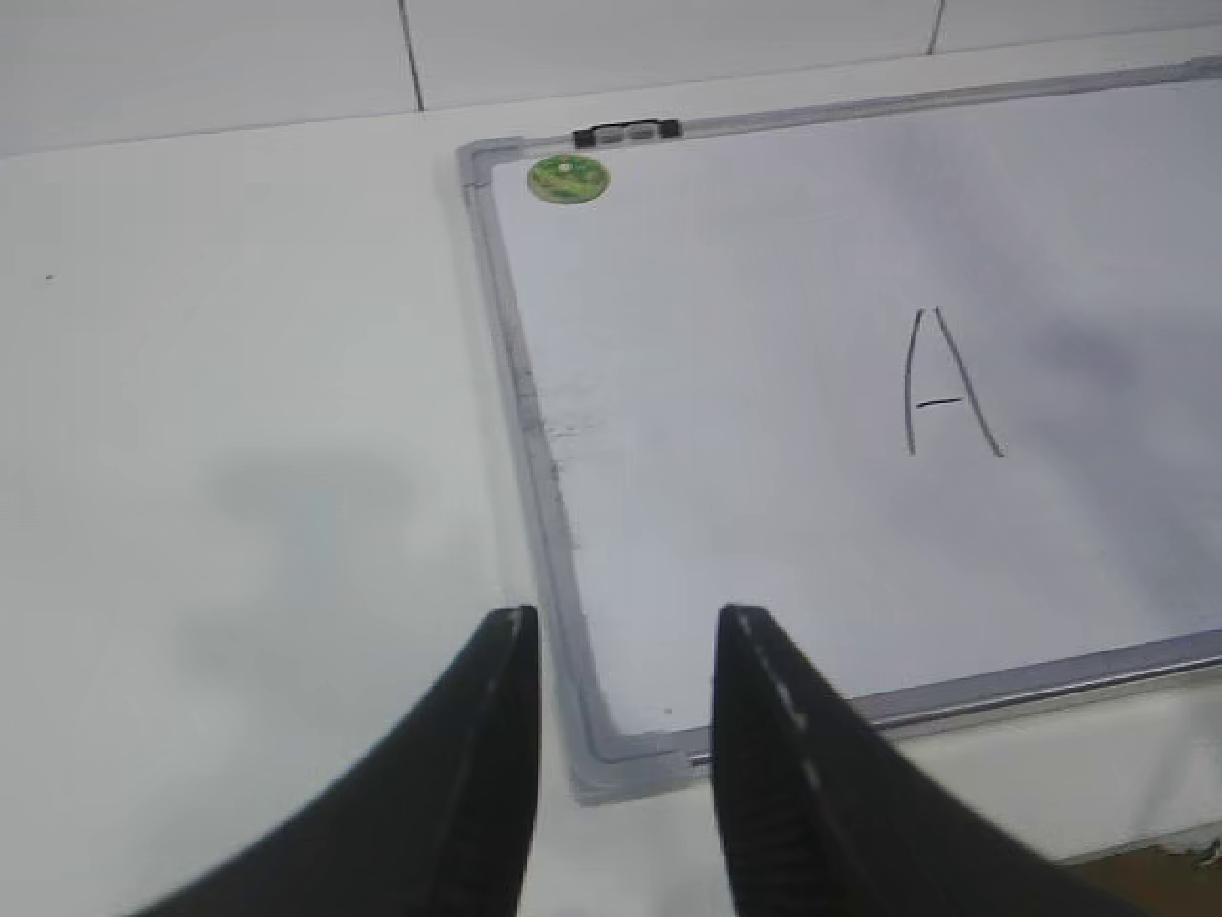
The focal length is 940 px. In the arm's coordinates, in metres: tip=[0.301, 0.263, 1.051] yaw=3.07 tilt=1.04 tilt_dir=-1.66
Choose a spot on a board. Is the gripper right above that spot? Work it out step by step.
Board: pixel (867, 377)
Spot straight below the gripper: below the image
Offset right in the image ≈ 0.147 m
Offset up in the image ≈ 0.299 m
Image right, in the arm's axes = (cos(yaw), sin(yaw)) = (cos(3.07), sin(3.07)) = (-0.997, 0.072)
Image up, in the arm's axes = (-sin(yaw), cos(yaw)) = (-0.072, -0.997)
Move = offset right × image right + offset up × image up = 0.147 × (-0.997, 0.072) + 0.299 × (-0.072, -0.997) = (-0.168, -0.288) m
Target = tip + move = (0.301, 0.263) + (-0.168, -0.288) = (0.133, -0.025) m
Distance to move = √((-0.168)² + (-0.288)²) = 0.333 m
Lined up (within 0.02 m)? 0.333 ≥ 0.02, so no
